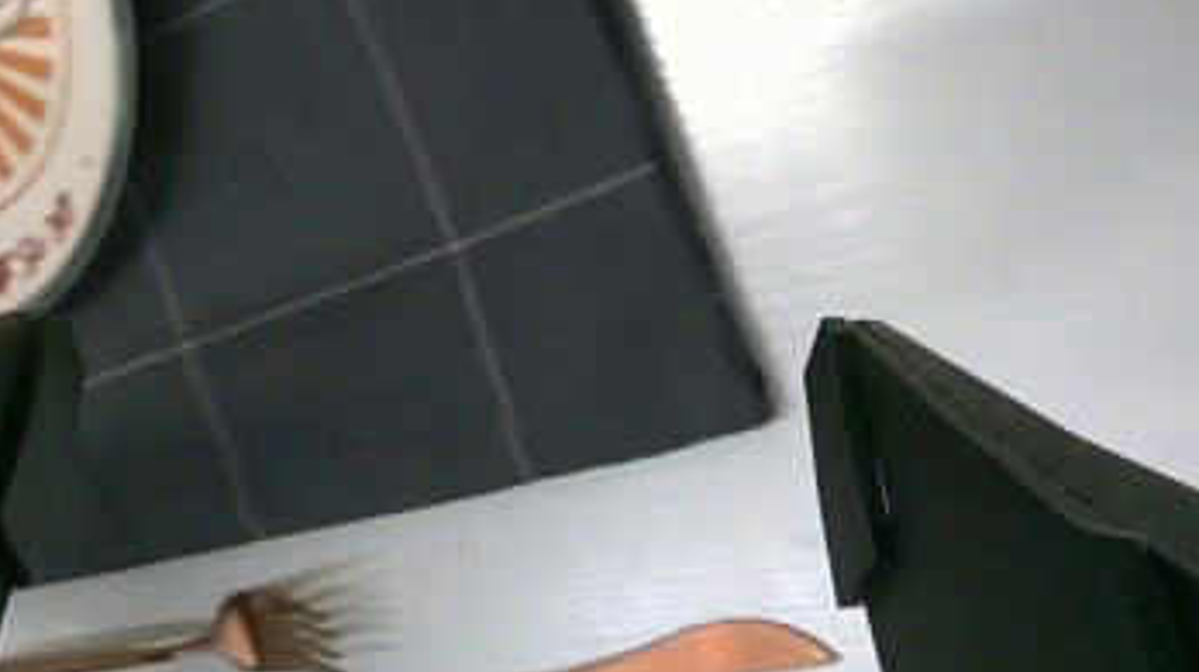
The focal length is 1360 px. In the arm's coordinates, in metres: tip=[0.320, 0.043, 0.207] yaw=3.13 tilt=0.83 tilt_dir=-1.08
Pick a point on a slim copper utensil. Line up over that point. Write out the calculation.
Slim copper utensil: pixel (721, 649)
Spot straight below the gripper: (845, 135)
Error right in the image ≈ -0.026 m
Error up in the image ≈ -0.137 m
Image right, in the arm's axes = (cos(yaw), sin(yaw)) = (cos(3.13), sin(3.13)) = (-1.000, 0.012)
Image up, in the arm's axes = (-sin(yaw), cos(yaw)) = (-0.012, -1.000)
Move = error right × image right + error up × image up = -0.026 × (-1.000, 0.012) + (-0.137) × (-0.012, -1.000) = (0.028, 0.137) m
Target = tip + move = (0.320, 0.043) + (0.028, 0.137) = (0.348, 0.180) m
Distance to move = √(0.028² + 0.137²) = 0.140 m
Lined up already (within 0.02 m)? 0.140 ≥ 0.02, so no
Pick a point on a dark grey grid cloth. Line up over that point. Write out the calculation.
Dark grey grid cloth: pixel (401, 277)
Spot straight below the gripper: (845, 135)
Error right in the image ≈ -0.117 m
Error up in the image ≈ -0.046 m
Image right, in the arm's axes = (cos(yaw), sin(yaw)) = (cos(3.13), sin(3.13)) = (-1.000, 0.012)
Image up, in the arm's axes = (-sin(yaw), cos(yaw)) = (-0.012, -1.000)
Move = error right × image right + error up × image up = -0.117 × (-1.000, 0.012) + (-0.046) × (-0.012, -1.000) = (0.118, 0.045) m
Target = tip + move = (0.320, 0.043) + (0.118, 0.045) = (0.438, 0.088) m
Distance to move = √(0.118² + 0.045²) = 0.126 m
Lined up already (within 0.02 m)? 0.126 ≥ 0.02, so no
